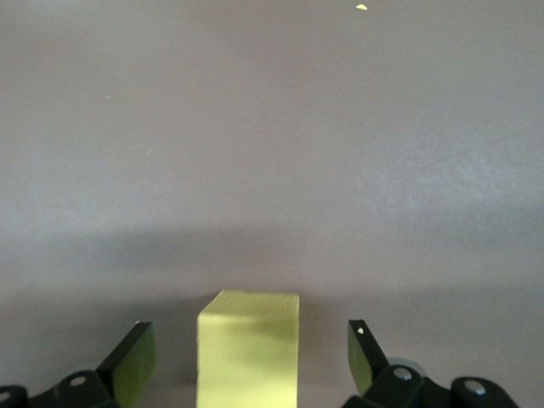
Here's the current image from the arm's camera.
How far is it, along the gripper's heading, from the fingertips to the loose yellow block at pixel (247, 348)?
around 2.5 centimetres
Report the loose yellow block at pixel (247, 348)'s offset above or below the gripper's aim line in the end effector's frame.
2.7 centimetres down
